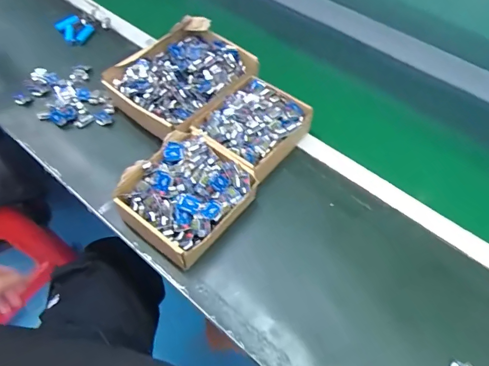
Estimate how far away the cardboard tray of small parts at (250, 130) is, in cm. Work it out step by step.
Edges: (218, 100), (288, 154)
True span ≈ 14.6 cm
Apparent span = sqrt((288 - 218)^2 + (154 - 100)^2) = 88 px
Focal length ≈ 380 px
Distance from the camera = focal length * true span / apparent span = 380 * 14.6 / 88 = 63.0 cm
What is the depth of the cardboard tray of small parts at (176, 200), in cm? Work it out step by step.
Edges: (218, 152), (142, 237)
True span ≈ 16.8 cm
Apparent span = sqrt((218 - 142)^2 + (237 - 152)^2) = 114 px
Distance from the camera = focal length * true span / apparent span = 380 * 16.8 / 114 = 56.0 cm
